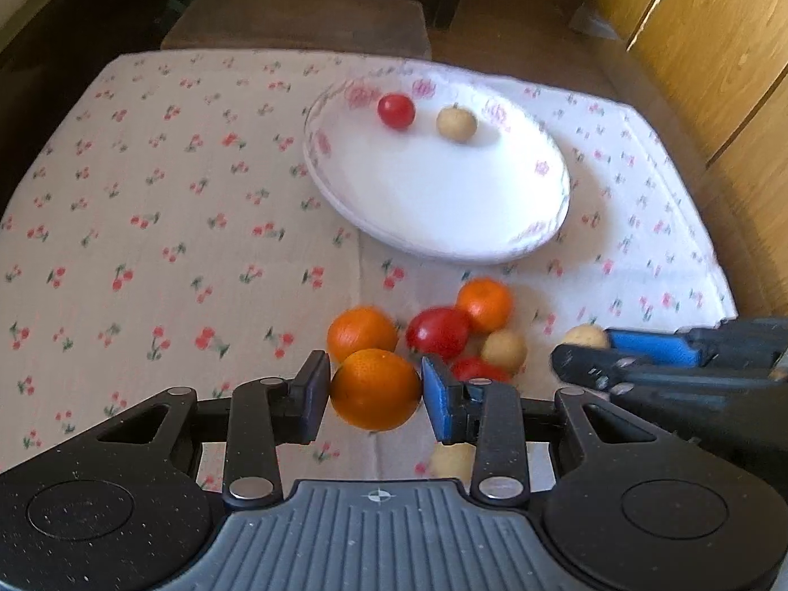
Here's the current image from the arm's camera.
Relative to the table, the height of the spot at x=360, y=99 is 2 cm.
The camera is 21 cm above the table.
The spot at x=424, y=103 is 2 cm above the table.
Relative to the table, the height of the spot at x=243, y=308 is 0 cm.
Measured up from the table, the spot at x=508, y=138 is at 2 cm.
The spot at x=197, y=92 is 0 cm above the table.
